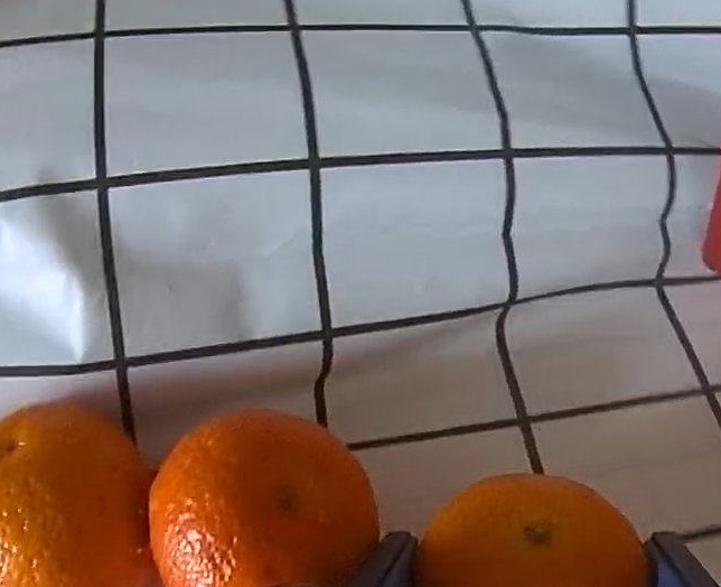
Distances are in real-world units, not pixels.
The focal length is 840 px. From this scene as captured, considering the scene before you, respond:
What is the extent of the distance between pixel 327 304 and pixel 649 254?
0.087m

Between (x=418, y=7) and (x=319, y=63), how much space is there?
0.036 meters

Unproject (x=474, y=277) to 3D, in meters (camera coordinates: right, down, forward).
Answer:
(0.027, -0.004, 0.200)

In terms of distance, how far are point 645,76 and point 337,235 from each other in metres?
0.099

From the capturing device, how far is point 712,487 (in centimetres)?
17.1

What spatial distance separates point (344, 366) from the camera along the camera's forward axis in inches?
7.67

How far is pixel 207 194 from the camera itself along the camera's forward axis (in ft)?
0.588

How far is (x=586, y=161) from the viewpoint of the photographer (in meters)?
0.202

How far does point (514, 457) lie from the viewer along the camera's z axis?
0.185 metres

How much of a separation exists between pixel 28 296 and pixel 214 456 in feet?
0.195

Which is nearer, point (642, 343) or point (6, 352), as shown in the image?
point (6, 352)

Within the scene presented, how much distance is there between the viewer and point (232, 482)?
14.4 centimetres

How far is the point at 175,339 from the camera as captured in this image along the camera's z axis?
0.180 m

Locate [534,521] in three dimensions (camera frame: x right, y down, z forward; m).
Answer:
(0.027, 0.036, 0.129)

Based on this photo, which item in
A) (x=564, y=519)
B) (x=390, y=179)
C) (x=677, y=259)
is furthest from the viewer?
(x=677, y=259)

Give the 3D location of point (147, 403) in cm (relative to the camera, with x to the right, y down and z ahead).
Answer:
(-4.7, 2.3, 17.8)

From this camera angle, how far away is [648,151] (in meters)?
0.206

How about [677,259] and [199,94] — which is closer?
[199,94]

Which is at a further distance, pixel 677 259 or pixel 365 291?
pixel 677 259

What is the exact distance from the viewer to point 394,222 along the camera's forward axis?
7.54 inches

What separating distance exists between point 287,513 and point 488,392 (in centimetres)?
7.1

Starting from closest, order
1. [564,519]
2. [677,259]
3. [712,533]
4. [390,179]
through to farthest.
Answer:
[564,519] → [712,533] → [390,179] → [677,259]

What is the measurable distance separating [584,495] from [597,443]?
0.179 ft
